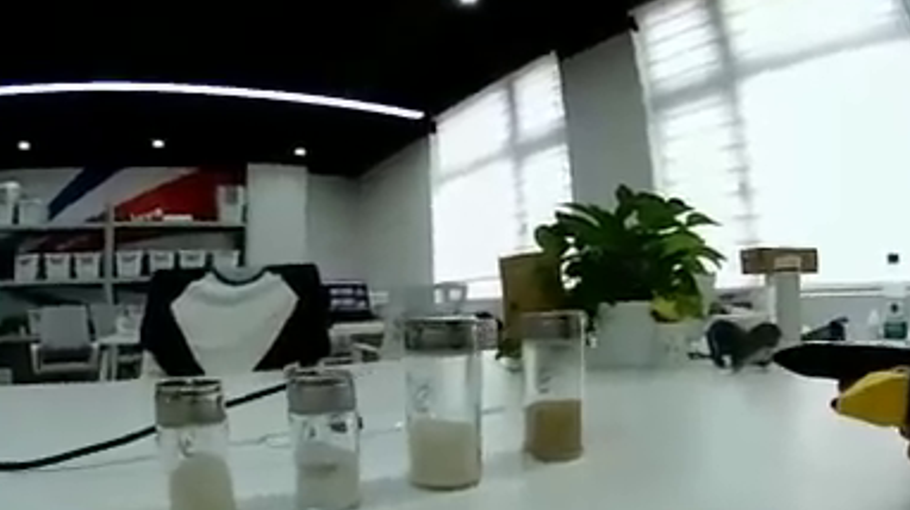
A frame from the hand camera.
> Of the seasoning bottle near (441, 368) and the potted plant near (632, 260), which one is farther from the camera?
the potted plant
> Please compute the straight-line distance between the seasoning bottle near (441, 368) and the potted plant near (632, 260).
70cm
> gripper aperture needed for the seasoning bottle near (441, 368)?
5cm
